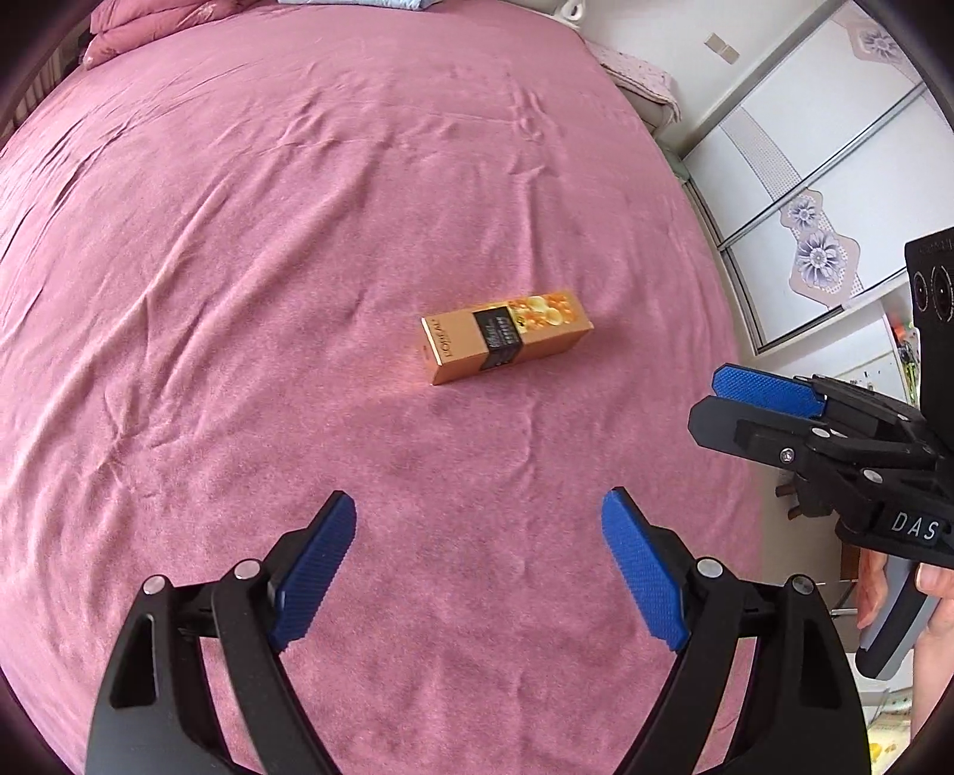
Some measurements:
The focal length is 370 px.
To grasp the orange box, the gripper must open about 1.8 in.
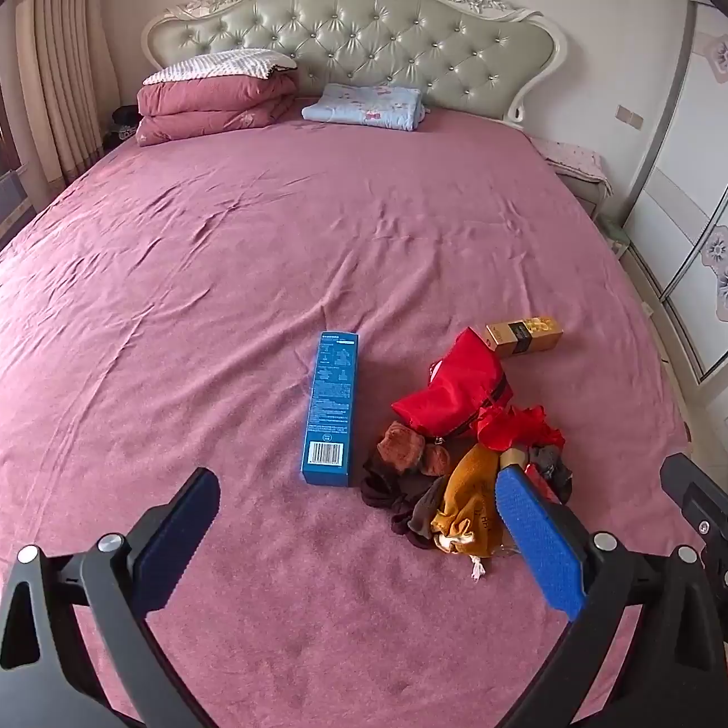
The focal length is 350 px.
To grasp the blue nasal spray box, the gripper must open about 1.8 in.
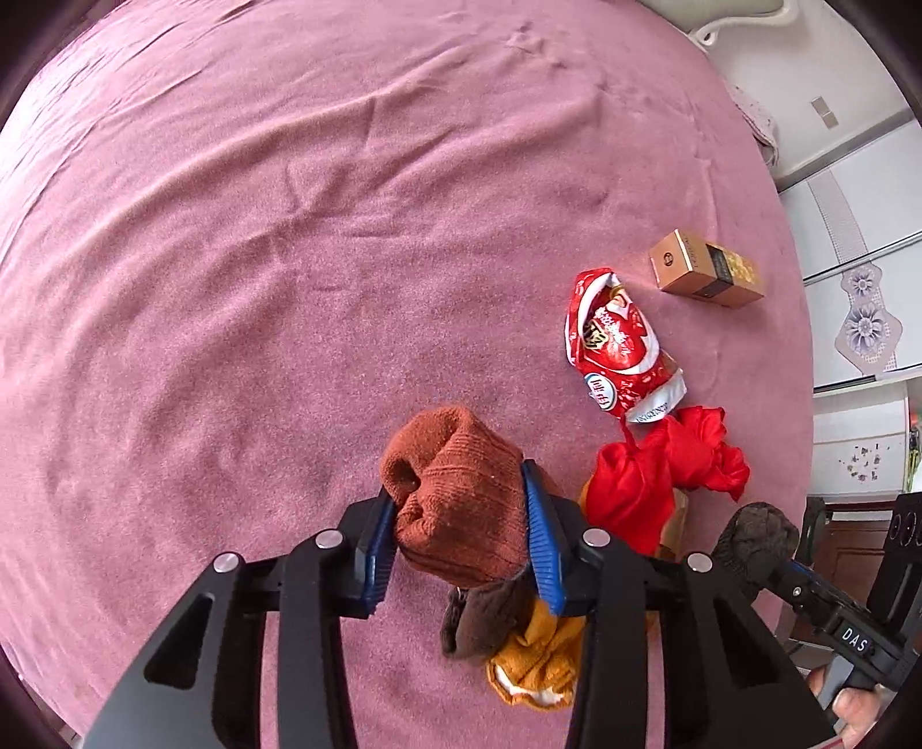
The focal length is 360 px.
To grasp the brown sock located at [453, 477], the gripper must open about 1.5 in.
